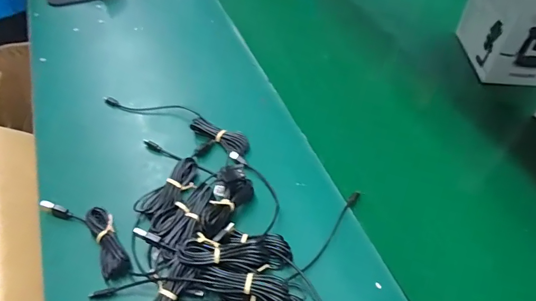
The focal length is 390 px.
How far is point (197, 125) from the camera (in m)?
0.55
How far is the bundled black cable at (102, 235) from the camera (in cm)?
43.8
